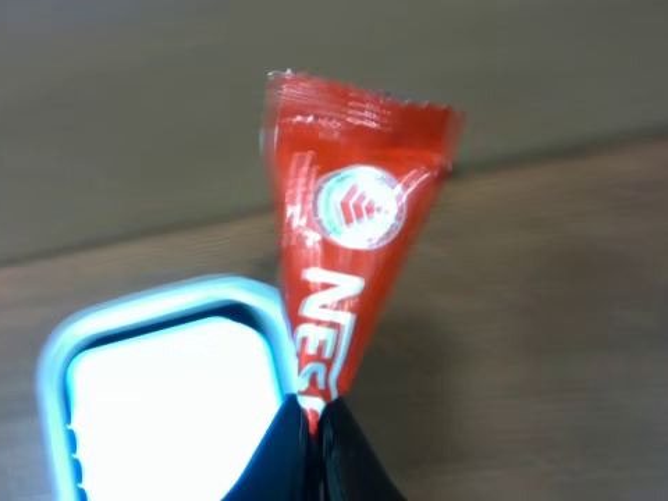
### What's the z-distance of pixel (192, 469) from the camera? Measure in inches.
Around 5.1 inches

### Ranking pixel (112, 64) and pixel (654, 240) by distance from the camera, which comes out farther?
Pixel (112, 64)

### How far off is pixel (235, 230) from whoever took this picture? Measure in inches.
Around 9.9 inches

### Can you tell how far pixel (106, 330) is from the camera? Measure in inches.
Around 5.4 inches

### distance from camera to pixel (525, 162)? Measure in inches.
Around 9.4 inches

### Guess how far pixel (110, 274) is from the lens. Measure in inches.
Around 10.1 inches

